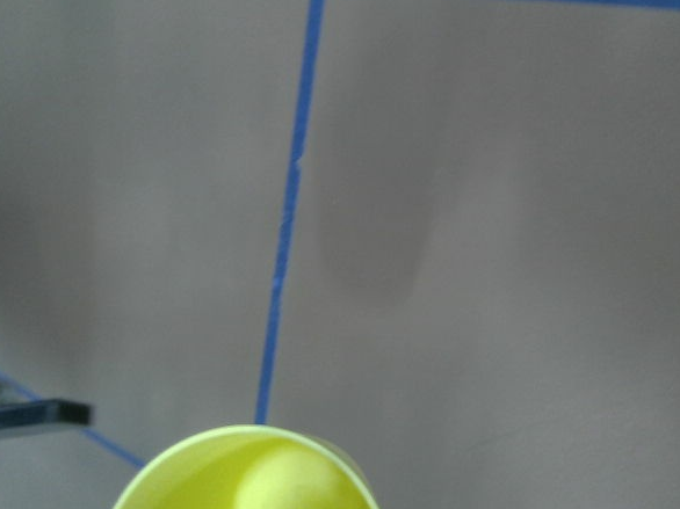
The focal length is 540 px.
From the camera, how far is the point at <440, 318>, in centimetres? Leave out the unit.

31.0

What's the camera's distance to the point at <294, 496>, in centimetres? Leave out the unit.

20.8

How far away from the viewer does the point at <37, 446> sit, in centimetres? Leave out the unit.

55.8

